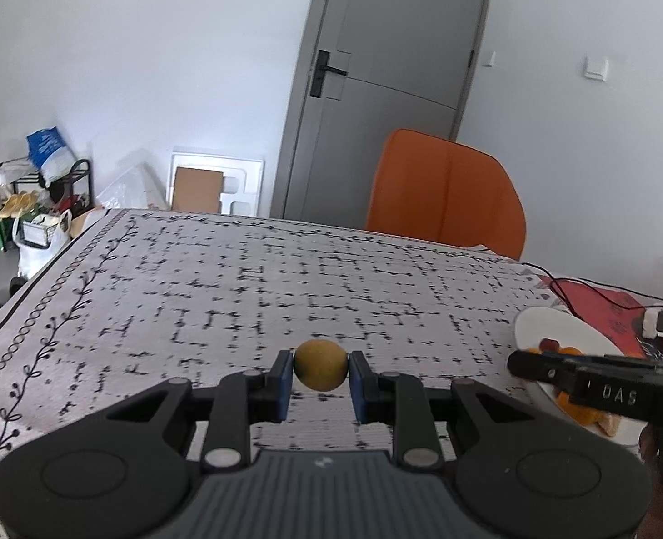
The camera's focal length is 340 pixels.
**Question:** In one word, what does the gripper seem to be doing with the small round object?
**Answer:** Holding

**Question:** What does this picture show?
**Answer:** A black two-fingered gripper holds a small round brownish-yellow object above a table with a patterned cloth, in a room with a chair and a closed door.

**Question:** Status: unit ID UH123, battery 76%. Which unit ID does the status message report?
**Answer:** UH123

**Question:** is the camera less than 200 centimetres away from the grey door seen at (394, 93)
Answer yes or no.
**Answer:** Yes

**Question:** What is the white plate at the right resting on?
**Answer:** The white plate is on the table.

